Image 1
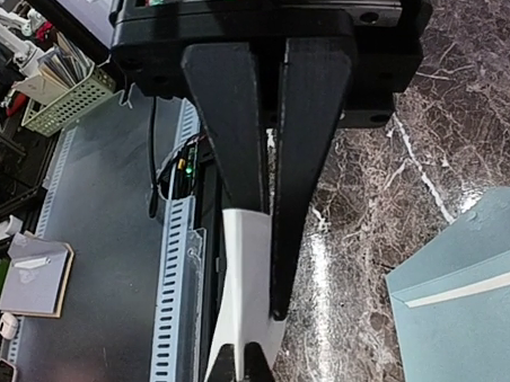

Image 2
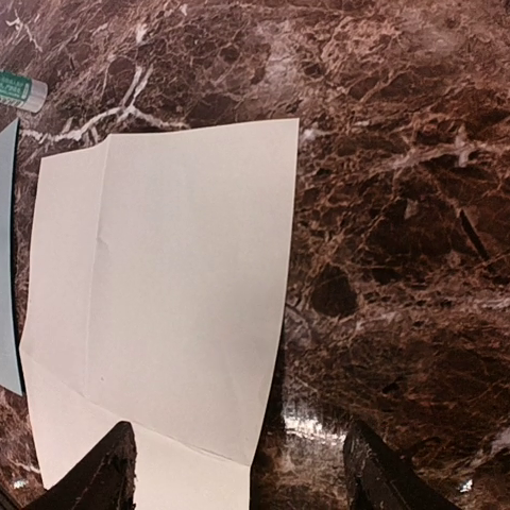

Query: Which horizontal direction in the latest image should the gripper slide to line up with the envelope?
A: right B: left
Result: B: left
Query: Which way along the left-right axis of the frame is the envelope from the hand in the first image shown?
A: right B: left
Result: A: right
